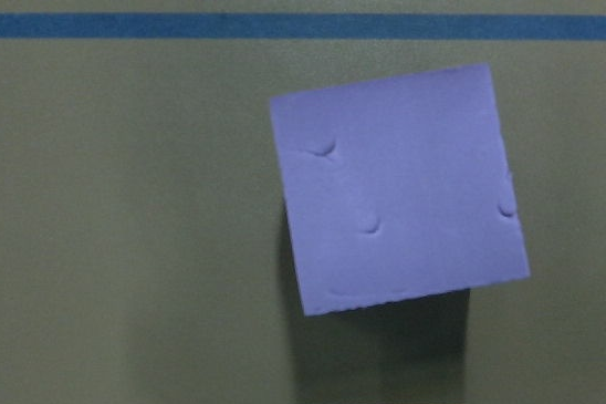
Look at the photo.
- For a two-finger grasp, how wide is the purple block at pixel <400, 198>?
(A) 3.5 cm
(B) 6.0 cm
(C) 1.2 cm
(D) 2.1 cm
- B
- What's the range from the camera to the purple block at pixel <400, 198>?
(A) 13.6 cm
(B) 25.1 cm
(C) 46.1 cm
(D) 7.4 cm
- A
